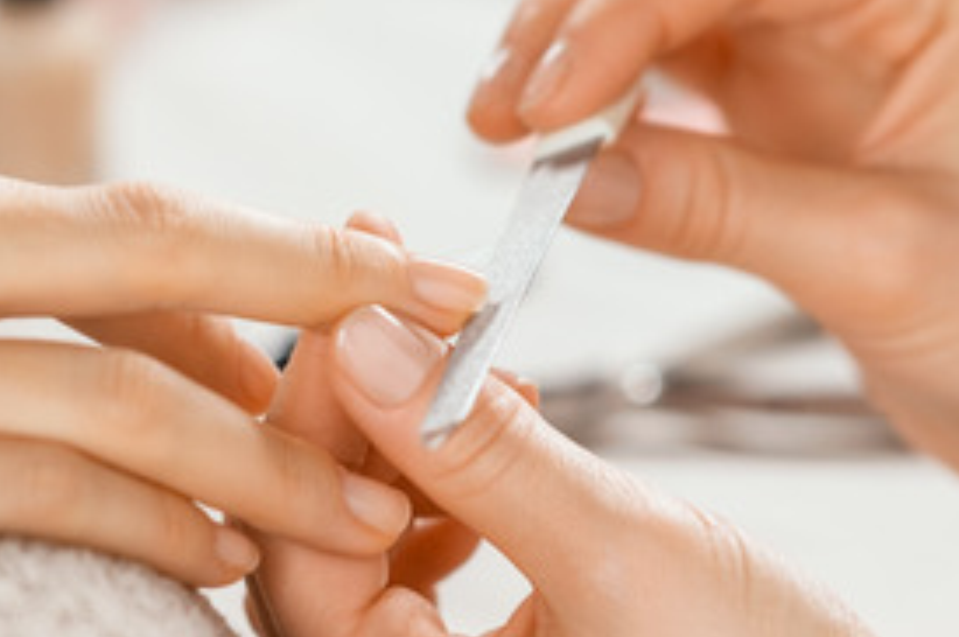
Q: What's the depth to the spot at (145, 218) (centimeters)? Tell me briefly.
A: Its depth is about 54.1 centimetres.
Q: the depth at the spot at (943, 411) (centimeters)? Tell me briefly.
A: Roughly 69.9 centimetres from the viewpoint.
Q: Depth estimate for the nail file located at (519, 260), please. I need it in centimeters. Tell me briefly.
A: I'd say 57.6 centimetres.
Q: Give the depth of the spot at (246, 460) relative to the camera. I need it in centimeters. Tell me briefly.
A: Somewhere near 54.0 centimetres.
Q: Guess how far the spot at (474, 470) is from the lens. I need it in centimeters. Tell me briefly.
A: 54.0 centimetres.
